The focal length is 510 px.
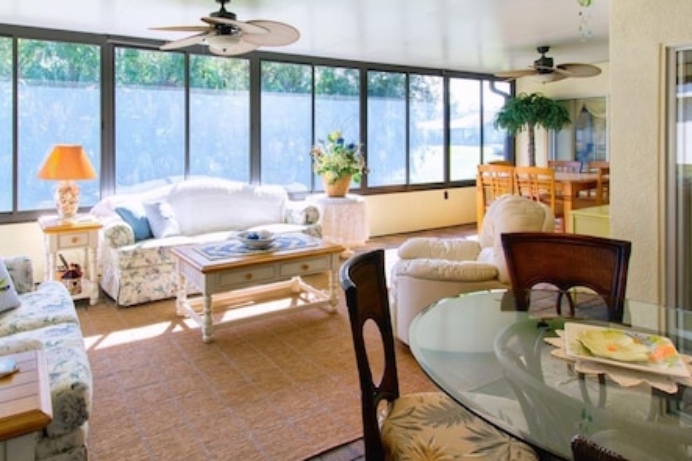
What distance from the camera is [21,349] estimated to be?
2034 mm

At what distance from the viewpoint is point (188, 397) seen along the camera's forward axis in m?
2.69

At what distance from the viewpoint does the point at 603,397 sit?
1.47 metres

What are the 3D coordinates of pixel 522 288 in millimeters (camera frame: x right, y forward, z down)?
(815, 2456, 270)

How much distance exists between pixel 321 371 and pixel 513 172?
4.10m

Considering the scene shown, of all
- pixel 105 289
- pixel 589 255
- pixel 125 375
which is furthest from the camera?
pixel 105 289

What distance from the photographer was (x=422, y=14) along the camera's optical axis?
472 cm

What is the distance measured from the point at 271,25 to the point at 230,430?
2486 millimetres

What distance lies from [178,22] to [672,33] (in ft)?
12.8

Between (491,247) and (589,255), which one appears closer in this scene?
(589,255)

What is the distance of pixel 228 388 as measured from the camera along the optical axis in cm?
281

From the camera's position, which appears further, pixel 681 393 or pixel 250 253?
pixel 250 253

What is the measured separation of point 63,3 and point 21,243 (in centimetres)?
229

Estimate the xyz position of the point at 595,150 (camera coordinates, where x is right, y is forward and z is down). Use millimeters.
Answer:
(3947, 8488, -1269)

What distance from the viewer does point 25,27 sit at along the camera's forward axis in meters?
4.67

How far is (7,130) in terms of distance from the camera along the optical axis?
4682mm

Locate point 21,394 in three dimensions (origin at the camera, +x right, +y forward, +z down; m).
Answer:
(-0.91, 1.35, 0.46)

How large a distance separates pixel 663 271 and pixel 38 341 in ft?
10.6

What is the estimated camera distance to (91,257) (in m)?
4.40

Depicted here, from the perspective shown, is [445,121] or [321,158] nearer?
[321,158]

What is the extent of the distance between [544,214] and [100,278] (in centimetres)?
394

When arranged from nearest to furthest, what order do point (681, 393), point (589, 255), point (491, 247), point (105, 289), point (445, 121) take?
1. point (681, 393)
2. point (589, 255)
3. point (491, 247)
4. point (105, 289)
5. point (445, 121)

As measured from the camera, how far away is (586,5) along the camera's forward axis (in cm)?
442
